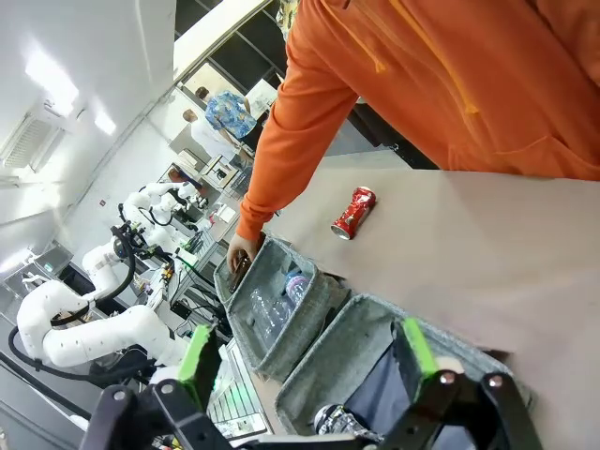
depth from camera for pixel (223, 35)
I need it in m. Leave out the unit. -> 5.042
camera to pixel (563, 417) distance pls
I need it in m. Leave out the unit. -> 0.222
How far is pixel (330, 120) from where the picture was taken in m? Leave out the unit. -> 0.619
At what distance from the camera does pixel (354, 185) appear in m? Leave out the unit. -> 0.928
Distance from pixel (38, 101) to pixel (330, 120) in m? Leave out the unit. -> 2.621
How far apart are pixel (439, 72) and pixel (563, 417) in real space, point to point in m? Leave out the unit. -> 0.444
